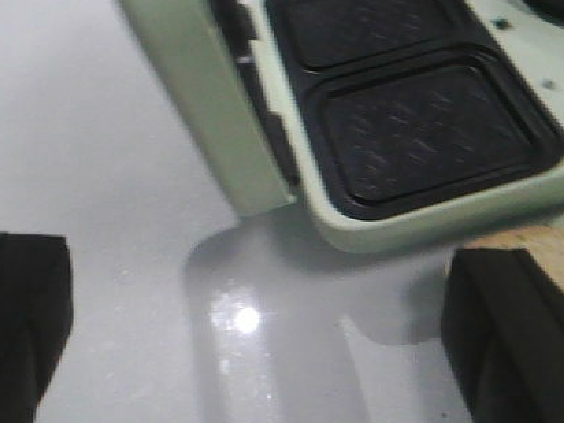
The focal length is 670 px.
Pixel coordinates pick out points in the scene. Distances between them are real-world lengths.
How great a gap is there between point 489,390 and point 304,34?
0.407 meters

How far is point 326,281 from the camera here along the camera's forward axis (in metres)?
0.418

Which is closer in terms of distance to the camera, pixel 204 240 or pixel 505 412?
pixel 505 412

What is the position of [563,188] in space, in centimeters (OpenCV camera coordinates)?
(15.6, -1.3, 37.9)

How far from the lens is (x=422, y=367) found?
0.377m

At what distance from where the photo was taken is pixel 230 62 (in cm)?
26.6

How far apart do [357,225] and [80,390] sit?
18.8 centimetres

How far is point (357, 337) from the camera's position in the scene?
0.393m

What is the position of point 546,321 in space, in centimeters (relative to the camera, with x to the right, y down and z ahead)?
(3.5, 1.4, 9.2)

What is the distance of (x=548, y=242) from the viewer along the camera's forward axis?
0.363 meters

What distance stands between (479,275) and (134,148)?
44.4 centimetres

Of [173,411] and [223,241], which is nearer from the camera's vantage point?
[173,411]

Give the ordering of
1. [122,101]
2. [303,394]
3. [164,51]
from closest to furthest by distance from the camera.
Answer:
[164,51], [303,394], [122,101]

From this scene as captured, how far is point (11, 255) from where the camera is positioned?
3.97 inches

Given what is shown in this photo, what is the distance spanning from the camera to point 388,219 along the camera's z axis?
36.4cm

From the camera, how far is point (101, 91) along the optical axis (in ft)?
1.864

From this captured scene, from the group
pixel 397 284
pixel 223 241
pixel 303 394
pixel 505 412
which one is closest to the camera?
pixel 505 412

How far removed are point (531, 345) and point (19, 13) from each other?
0.689 metres

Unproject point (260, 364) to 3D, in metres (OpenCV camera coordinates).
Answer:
(-0.012, 0.086, 0.393)

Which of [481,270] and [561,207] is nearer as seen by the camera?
[481,270]

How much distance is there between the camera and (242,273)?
1.417 feet

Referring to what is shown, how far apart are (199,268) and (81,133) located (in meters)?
0.178
